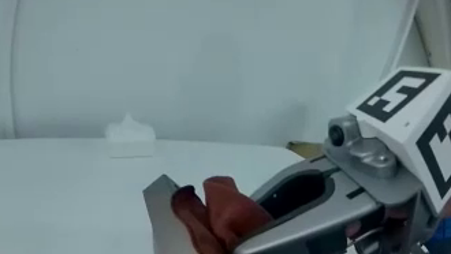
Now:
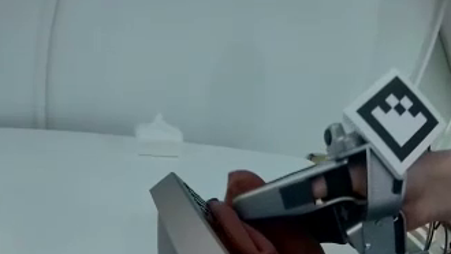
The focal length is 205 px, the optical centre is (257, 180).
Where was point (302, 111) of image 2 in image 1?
[278, 100]
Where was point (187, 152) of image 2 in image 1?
[161, 150]
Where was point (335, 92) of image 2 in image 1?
[311, 79]
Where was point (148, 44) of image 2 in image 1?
[114, 40]
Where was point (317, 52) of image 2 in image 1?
[291, 40]
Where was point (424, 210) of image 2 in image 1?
moved
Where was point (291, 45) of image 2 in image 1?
[264, 34]
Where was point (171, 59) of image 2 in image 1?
[139, 54]
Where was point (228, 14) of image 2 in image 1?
[197, 4]
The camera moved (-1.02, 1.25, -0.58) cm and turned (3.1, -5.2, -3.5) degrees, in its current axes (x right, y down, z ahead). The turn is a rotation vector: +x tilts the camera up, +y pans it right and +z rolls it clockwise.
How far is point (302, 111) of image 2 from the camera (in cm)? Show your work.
Match in image 1: (278, 100)
Lens distortion: small
With the camera's turn undone = (278, 100) rotated by (-3.1, 5.2, 3.5) degrees = (301, 113)
Parallax in y = 113 − 111 = 2 px, too small to triangulate
Estimated depth ≈ 84.7 cm
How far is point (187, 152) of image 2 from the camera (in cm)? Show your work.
Match in image 1: (161, 150)
Lens distortion: too large to triangulate
Estimated depth ≈ 51.8 cm
